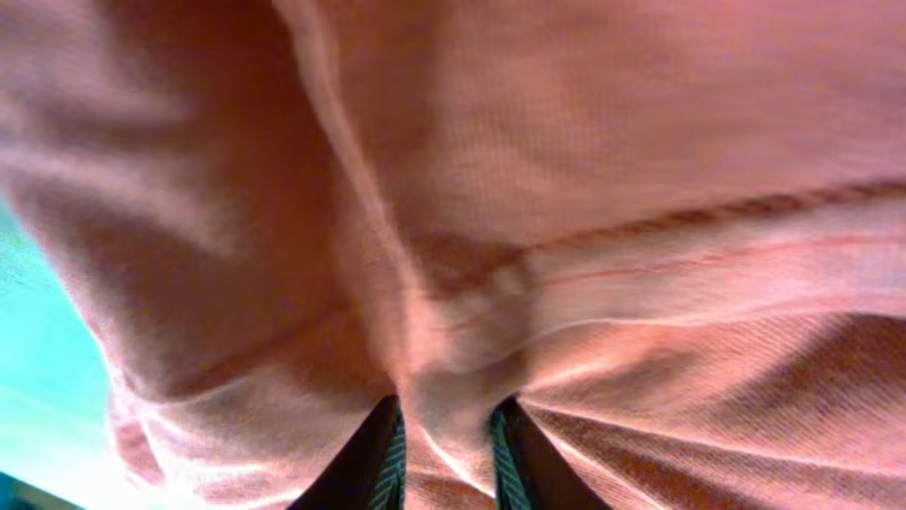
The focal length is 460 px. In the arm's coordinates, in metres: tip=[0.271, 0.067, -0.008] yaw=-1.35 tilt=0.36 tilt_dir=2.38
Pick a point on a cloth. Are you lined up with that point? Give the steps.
Cloth: at (568, 182)
Where the gripper would land: (455, 403)
Error right in the image: about 0.014 m
Error up in the image: about 0.048 m
Image right, in the arm's axes = (cos(yaw), sin(yaw)) = (cos(-1.35), sin(-1.35)) = (0.219, -0.976)
Image up, in the arm's axes = (-sin(yaw), cos(yaw)) = (0.976, 0.219)
Move = error right * image right + error up * image up = 0.014 * (0.219, -0.976) + 0.048 * (0.976, 0.219) = (0.050, -0.003) m
New position = tip + move = (0.271, 0.067) + (0.050, -0.003) = (0.321, 0.064) m
Distance to move = sqrt(0.050^2 + (-0.003)^2) = 0.050 m
Lined up (within 0.02 m)? 0.050 >= 0.02, so no
